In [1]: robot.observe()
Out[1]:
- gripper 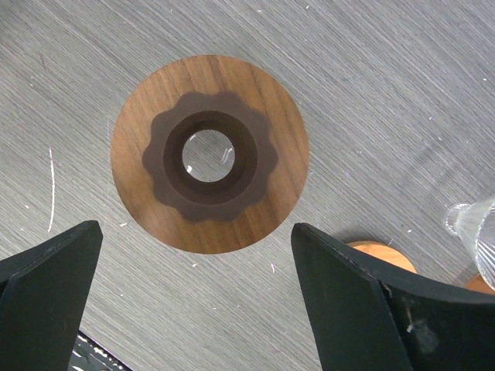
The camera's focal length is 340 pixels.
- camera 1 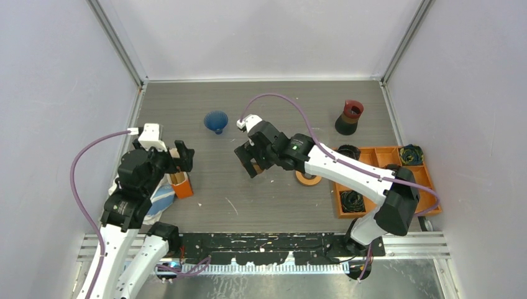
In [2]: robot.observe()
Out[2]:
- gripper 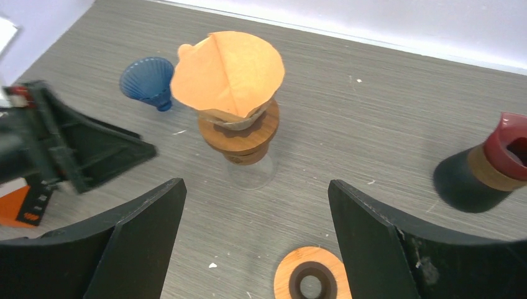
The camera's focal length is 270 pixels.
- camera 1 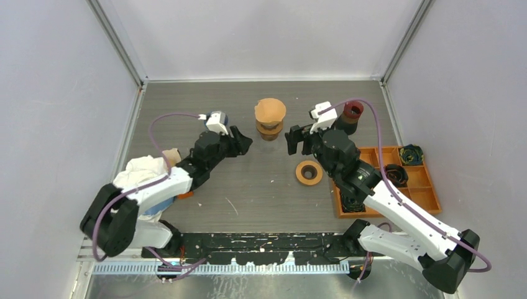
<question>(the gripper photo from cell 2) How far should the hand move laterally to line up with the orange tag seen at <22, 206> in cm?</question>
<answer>Left: 35.7 centimeters.</answer>
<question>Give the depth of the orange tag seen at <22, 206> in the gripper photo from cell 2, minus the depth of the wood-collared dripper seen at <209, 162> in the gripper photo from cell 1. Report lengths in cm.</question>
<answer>9.0 centimeters.</answer>
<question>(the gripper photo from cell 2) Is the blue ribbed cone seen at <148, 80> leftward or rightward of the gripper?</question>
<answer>Left.</answer>
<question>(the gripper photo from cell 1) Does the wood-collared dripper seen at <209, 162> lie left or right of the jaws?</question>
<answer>Right.</answer>
